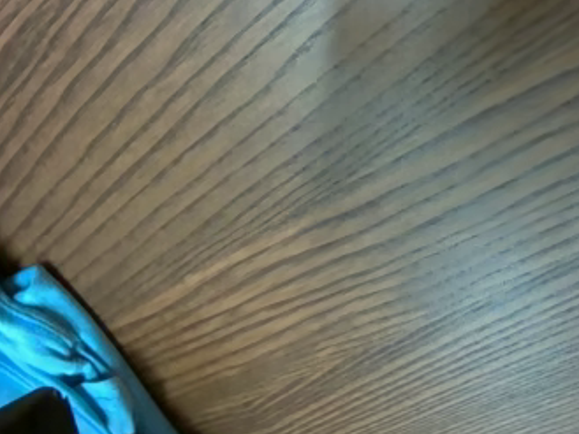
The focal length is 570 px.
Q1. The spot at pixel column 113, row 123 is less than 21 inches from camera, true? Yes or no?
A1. yes

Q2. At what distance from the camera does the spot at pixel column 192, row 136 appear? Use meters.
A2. 0.229

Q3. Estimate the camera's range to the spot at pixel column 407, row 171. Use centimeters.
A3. 21.1

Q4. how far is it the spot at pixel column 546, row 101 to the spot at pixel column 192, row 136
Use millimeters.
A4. 132

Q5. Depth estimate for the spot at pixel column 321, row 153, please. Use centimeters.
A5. 21.7

